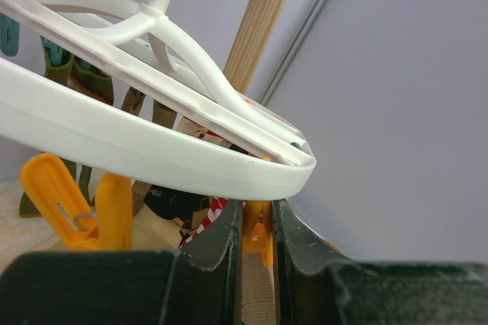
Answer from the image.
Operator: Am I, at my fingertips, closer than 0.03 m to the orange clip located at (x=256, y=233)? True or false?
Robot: true
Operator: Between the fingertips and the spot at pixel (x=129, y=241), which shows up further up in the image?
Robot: the fingertips
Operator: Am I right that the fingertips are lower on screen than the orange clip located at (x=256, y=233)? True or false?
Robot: false
